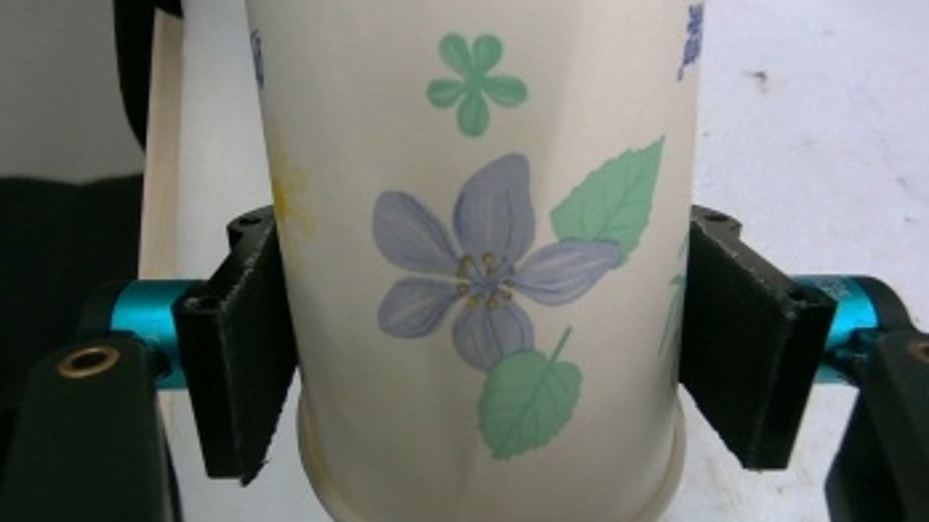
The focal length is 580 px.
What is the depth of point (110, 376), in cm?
6.8
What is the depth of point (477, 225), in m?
0.071
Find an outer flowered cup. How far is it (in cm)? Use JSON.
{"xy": [480, 91], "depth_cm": 6.6}
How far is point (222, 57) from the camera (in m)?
0.249
